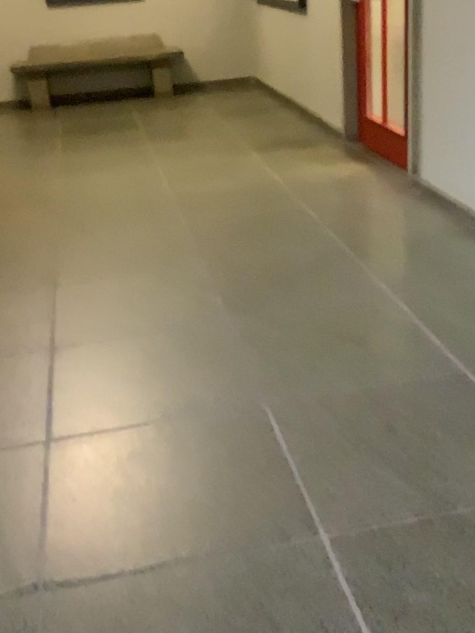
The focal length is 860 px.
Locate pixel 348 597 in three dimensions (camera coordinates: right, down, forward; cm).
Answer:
(25, 62, 198)

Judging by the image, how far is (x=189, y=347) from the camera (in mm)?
3199

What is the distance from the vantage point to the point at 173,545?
2.20 meters

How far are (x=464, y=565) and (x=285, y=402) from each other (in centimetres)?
89

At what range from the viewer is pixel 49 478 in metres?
2.50

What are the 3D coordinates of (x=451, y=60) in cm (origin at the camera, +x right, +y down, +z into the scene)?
(108, -129, 421)

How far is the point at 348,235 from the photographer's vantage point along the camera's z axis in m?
4.23

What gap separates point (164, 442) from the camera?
8.61 feet

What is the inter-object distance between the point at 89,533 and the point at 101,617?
307 mm

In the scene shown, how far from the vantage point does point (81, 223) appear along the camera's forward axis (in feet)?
15.4

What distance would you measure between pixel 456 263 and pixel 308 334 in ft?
3.10

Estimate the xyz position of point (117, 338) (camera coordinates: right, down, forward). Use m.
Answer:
(-0.46, 0.08, 3.30)

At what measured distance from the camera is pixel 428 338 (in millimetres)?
3129

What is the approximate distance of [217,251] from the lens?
162 inches

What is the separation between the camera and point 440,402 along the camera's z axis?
2716 mm
